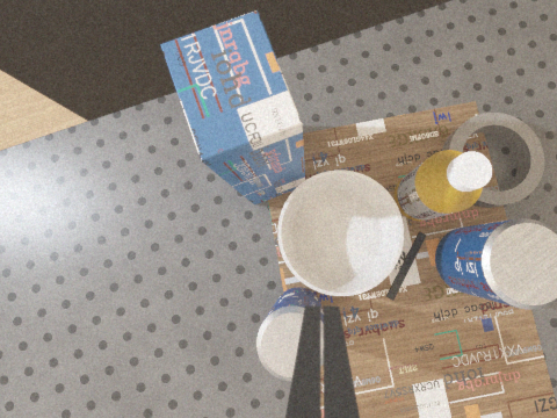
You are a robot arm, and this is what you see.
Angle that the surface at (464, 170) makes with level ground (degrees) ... 0
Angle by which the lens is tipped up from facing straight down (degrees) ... 9
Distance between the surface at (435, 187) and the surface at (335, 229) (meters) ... 0.127
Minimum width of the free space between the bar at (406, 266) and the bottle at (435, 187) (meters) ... 0.012
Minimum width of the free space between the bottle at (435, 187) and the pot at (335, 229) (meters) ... 0.015
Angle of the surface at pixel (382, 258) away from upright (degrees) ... 11
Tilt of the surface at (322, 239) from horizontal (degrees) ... 0
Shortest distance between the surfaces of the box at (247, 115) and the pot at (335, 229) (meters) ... 0.005
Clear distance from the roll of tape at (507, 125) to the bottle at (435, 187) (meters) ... 0.008
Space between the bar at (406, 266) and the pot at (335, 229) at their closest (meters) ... 0.028
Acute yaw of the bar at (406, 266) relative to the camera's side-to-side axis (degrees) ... 60
